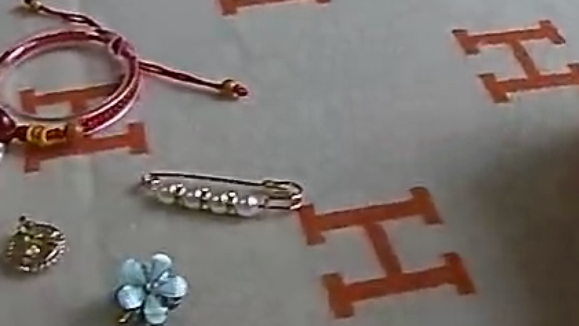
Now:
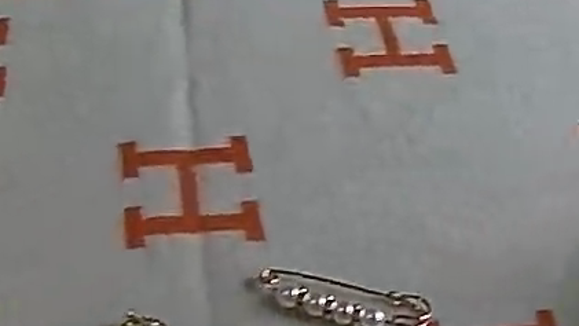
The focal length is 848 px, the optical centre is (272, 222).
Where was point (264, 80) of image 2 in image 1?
[150, 26]
